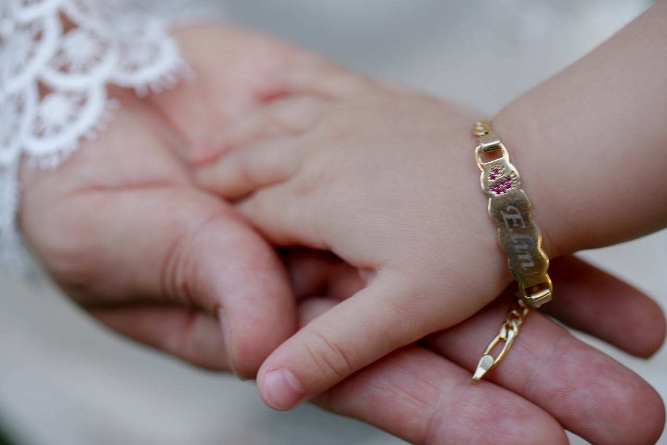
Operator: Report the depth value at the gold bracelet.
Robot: approximately 18 cm
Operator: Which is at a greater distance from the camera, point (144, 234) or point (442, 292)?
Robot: point (144, 234)
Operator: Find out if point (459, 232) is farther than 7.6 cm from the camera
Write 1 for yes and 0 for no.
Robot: 1
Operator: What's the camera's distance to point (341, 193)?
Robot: approximately 19 cm
